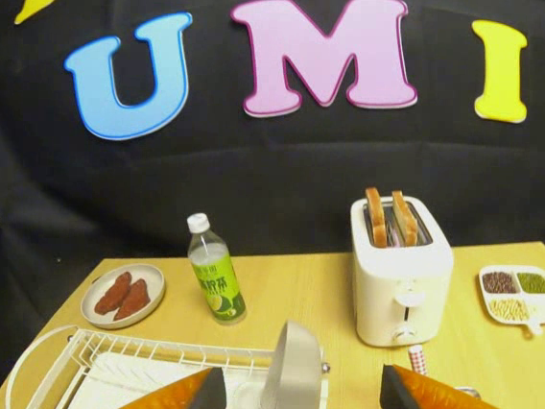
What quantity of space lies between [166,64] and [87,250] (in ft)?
2.03

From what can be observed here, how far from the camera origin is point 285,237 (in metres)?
0.70

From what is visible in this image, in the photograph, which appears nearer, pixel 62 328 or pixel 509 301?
pixel 509 301

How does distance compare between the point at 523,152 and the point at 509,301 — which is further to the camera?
the point at 523,152

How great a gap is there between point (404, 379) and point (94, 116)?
0.76 meters

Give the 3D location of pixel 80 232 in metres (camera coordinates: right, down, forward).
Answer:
(-0.558, 0.069, 0.782)

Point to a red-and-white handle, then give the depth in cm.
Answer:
(417, 359), 21.5 cm

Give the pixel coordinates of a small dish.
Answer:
[124,295]

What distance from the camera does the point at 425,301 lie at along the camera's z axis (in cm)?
32.3

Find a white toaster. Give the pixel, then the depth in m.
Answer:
(400, 284), 0.319 m

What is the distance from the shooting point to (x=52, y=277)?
0.82 meters

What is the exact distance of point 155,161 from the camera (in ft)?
2.13

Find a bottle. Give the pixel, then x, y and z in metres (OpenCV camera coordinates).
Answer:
(216,279), at (-0.082, 0.121, 0.433)

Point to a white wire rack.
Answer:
(69, 366)

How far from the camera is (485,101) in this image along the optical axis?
531 mm

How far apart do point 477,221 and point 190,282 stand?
0.69m

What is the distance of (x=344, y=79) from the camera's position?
0.54 metres

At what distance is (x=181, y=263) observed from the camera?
2.249 ft

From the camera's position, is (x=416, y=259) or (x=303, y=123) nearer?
(x=416, y=259)

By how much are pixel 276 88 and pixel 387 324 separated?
19.51 inches

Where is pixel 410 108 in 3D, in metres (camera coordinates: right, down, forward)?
(0.264, -0.231, 0.558)

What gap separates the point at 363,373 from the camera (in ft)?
1.12
